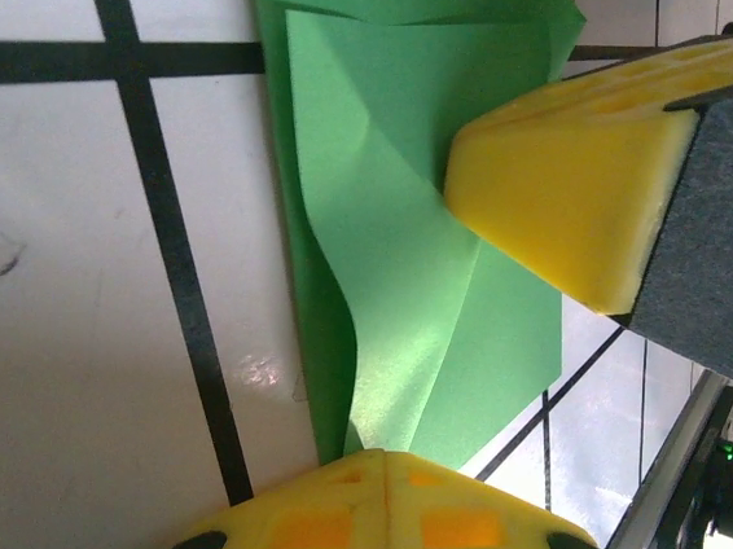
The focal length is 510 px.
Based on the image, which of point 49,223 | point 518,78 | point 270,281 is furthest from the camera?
point 518,78

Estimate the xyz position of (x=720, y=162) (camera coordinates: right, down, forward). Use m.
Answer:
(0.051, -0.016, 0.073)

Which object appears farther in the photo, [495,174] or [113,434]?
[495,174]

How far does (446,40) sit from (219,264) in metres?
0.06

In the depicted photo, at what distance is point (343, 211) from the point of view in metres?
0.08

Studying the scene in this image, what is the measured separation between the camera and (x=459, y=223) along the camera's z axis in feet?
0.34

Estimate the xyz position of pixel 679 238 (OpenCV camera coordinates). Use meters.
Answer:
(0.048, -0.005, 0.078)

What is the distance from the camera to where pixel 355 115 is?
8.3 centimetres

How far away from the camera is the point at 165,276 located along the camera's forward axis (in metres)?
0.07

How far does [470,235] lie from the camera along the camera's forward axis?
0.351ft

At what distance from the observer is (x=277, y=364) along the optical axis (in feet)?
0.26

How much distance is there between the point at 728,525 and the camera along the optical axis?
329 millimetres

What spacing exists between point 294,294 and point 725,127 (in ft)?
0.22

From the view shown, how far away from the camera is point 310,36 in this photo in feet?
0.25

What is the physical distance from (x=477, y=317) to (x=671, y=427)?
0.807ft

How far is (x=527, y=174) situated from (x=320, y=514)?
0.205 feet

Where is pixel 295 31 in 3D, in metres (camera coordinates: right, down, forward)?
(-0.010, -0.034, 0.073)

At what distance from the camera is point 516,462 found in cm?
14.4

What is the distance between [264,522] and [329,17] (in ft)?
0.24

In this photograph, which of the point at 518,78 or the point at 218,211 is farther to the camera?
the point at 518,78

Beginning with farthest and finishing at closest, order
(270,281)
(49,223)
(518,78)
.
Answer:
(518,78) → (270,281) → (49,223)

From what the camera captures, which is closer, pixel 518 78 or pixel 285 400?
pixel 285 400
